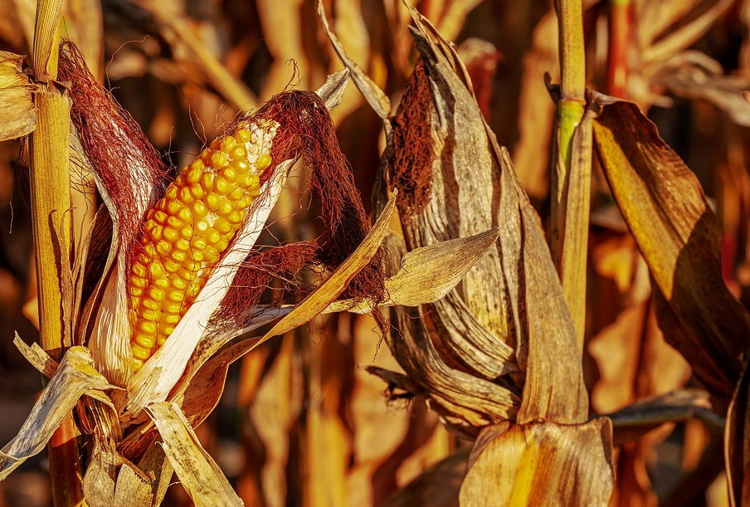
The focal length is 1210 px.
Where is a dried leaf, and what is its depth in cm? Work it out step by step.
Location: (427, 274)
Edge pixels: (324, 312), (495, 239)
Span in pixels = √((495 − 324)² + (312 − 239)²) = 186 px
Real span ≈ 10.6 cm
Distance = focal length × real span ÷ span in pixels = 1210 × 10.6 ÷ 186 = 69.0 cm
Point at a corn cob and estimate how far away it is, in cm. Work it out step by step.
Location: (193, 231)
Edge pixels: (133, 368), (260, 119)
Span in pixels = √((260 − 133)² + (368 − 119)²) = 280 px
Real span ≈ 14.9 cm
Distance = focal length × real span ÷ span in pixels = 1210 × 14.9 ÷ 280 = 64.4 cm
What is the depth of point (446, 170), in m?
0.776
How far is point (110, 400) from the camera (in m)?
0.649
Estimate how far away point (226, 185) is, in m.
0.635
